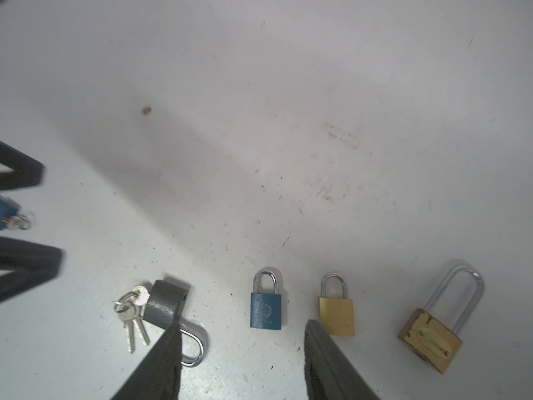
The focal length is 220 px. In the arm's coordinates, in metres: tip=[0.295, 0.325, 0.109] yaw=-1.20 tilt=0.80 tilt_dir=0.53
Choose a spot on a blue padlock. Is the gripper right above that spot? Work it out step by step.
Blue padlock: at (266, 309)
Going straight down, the gripper lands at: (252, 317)
Gap right in the picture ≈ 0.011 m
Gap up in the picture ≈ 0.005 m
Picture right, in the arm's axes = (cos(yaw), sin(yaw)) = (cos(-1.20), sin(-1.20)) = (0.362, -0.932)
Picture up, in the arm's axes = (-sin(yaw), cos(yaw)) = (0.932, 0.362)
Move = gap right × picture right + gap up × picture up = 0.011 × (0.362, -0.932) + 0.005 × (0.932, 0.362) = (0.009, -0.008) m
Goal = tip + move = (0.295, 0.325) + (0.009, -0.008) = (0.304, 0.317) m
Distance to move = √(0.009² + (-0.008)²) = 0.012 m
Lined up (within 0.02 m)? 0.012 < 0.02, so yes
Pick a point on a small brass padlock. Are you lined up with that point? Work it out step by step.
Small brass padlock: at (336, 317)
Going straight down, the gripper lands at: (252, 317)
Gap right in the picture ≈ 0.061 m
Gap up in the picture ≈ 0.001 m
Picture right, in the arm's axes = (cos(yaw), sin(yaw)) = (cos(-1.20), sin(-1.20)) = (0.362, -0.932)
Picture up, in the arm's axes = (-sin(yaw), cos(yaw)) = (0.932, 0.362)
Move = gap right × picture right + gap up × picture up = 0.061 × (0.362, -0.932) + 0.001 × (0.932, 0.362) = (0.023, -0.056) m
Goal = tip + move = (0.295, 0.325) + (0.023, -0.056) = (0.318, 0.269) m
Distance to move = √(0.023² + (-0.056)²) = 0.061 m
Lined up (within 0.02 m)? 0.061 ≥ 0.02, so no
